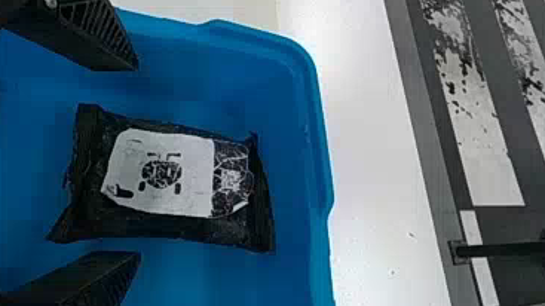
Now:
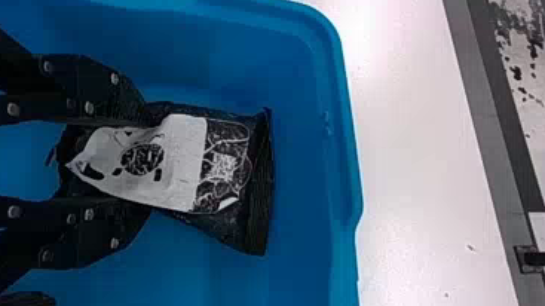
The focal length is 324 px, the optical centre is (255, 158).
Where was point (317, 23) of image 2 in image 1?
[299, 54]
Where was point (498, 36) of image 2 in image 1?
[436, 54]
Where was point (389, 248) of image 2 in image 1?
[349, 236]
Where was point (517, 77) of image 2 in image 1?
[451, 92]
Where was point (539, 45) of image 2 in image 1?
[469, 64]
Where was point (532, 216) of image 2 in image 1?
[462, 213]
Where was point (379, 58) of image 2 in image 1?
[341, 78]
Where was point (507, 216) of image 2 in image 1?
[442, 214]
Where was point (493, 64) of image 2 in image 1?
[432, 79]
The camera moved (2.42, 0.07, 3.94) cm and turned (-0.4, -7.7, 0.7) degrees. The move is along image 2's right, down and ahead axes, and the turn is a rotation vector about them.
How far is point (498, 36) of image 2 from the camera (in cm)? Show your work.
Same point in image 1: (436, 54)
Lens distortion: small
With the camera's turn undone = (436, 54) rotated by (0.4, 7.7, -0.7) degrees = (497, 39)
Parallax in y = 39 − 36 = 3 px, too small to triangulate
Depth by eye ≈ 154.4 cm
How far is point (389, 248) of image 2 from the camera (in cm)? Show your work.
Same point in image 1: (349, 236)
Lens distortion: small
With the camera's turn undone = (349, 236) rotated by (0.4, 7.7, -0.7) degrees = (399, 236)
Parallax in y = 236 − 248 = -12 px
Pixels from centre = 236 − 158 = 78 px
Depth = (focal length × move down − pixels from centre × move ahead) / parallax = (324 × 0.07 − 78 × 3.94) / (-12) = (22.68 − 307.32) / (-12) = -284.64 / (-12) = 23.7 cm
